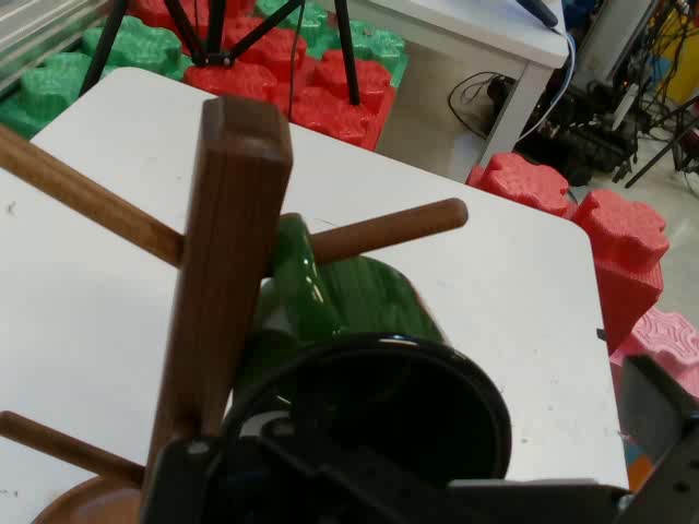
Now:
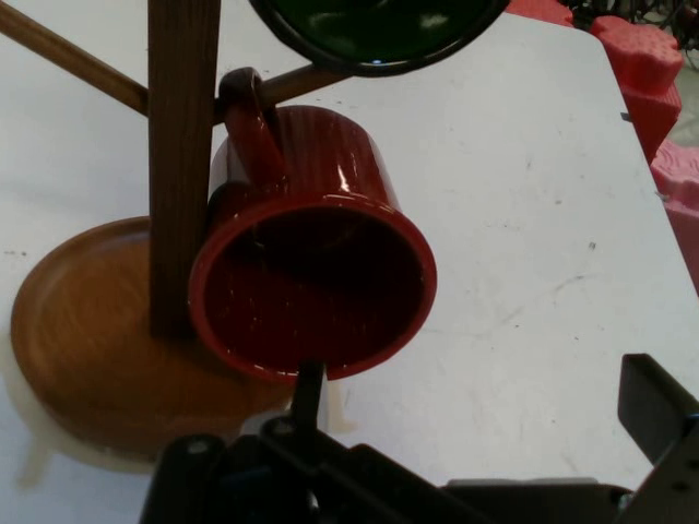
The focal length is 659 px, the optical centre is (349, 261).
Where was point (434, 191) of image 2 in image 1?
hidden
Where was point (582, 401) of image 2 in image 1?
out of view
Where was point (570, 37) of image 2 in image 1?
[560, 230]
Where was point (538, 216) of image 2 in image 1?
hidden
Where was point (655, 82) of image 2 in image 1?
[640, 264]
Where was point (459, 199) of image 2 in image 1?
hidden
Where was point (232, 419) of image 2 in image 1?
out of view
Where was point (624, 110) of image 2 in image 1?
[600, 326]
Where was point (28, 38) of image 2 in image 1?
[46, 445]
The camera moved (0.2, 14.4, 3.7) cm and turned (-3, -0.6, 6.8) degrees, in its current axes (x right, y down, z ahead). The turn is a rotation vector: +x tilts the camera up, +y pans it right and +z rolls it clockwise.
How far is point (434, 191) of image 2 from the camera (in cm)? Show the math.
In image 1: hidden, so can't triangulate
Depth ≈ 48.6 cm
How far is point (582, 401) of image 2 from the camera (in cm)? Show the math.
In image 1: out of view, so can't triangulate
Depth ≈ 36.4 cm
